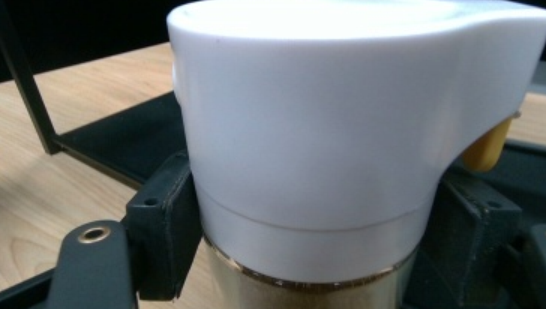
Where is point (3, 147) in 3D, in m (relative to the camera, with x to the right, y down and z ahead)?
(-0.147, -0.004, 0.178)

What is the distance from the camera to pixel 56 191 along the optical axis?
0.144 meters

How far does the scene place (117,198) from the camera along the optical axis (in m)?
0.140

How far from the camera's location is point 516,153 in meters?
0.156

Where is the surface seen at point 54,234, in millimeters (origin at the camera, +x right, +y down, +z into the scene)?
(-81, 30, 122)

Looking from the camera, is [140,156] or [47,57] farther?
[47,57]

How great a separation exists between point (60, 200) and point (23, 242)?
0.079 feet

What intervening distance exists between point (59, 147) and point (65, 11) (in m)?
1.015

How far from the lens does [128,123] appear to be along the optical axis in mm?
185

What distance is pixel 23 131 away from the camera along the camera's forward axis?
0.641 feet

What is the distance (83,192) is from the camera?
0.143 meters

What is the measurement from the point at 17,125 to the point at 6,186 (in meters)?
0.075

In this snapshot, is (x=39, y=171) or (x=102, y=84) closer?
(x=39, y=171)

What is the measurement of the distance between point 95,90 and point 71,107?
0.123ft

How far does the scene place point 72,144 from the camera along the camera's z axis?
0.530 feet

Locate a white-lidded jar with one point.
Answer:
[312, 152]

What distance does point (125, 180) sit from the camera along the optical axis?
143 millimetres

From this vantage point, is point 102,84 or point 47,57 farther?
point 47,57
